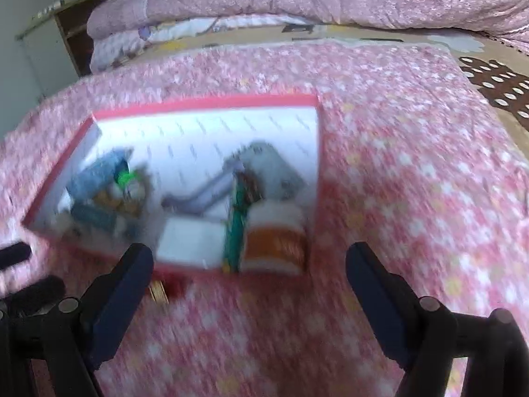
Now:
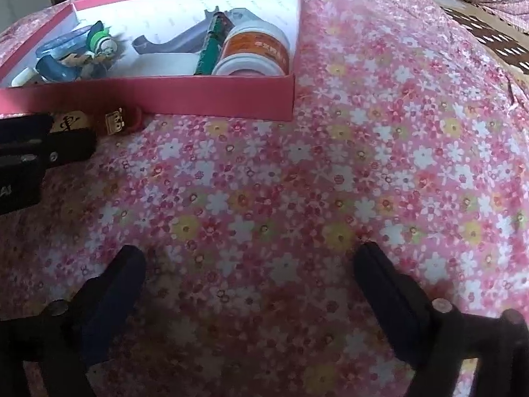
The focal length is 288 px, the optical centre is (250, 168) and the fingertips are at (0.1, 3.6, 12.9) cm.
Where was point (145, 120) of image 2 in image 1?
[185, 288]
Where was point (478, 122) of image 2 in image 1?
[481, 271]
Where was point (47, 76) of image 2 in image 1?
[84, 220]
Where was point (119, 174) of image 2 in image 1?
[172, 341]
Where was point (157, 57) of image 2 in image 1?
[186, 224]
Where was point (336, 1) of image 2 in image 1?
[356, 113]
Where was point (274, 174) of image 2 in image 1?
[295, 347]
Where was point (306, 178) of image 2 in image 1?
[320, 348]
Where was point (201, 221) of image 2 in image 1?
[240, 382]
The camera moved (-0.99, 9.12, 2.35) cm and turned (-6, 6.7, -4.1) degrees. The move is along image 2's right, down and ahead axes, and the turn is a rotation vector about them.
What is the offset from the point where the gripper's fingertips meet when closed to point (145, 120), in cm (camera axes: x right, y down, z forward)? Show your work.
Same point in image 1: (185, 288)
Lens distortion: too large to triangulate
Estimated depth ≈ 16.9 cm
Right of the camera ≈ -6.6 cm
Down from the camera ≈ -2.9 cm
Offset = (right, down, depth) - fingertips = (-6.6, -2.9, 16.9) - (0.1, 3.6, 12.9) = (-6.7, -6.5, 4.0) cm
Is that point where the fingertips would close? no
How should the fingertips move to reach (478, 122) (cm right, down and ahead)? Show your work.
Same point in image 1: (481, 271)
Lens distortion: too large to triangulate
Estimated depth ≈ 13.5 cm
Right of the camera ≈ 14.1 cm
Down from the camera ≈ -2.8 cm
Offset = (right, down, depth) - fingertips = (14.1, -2.8, 13.5) - (0.1, 3.6, 12.9) = (14.0, -6.4, 0.6) cm
Is that point where the fingertips would close? no
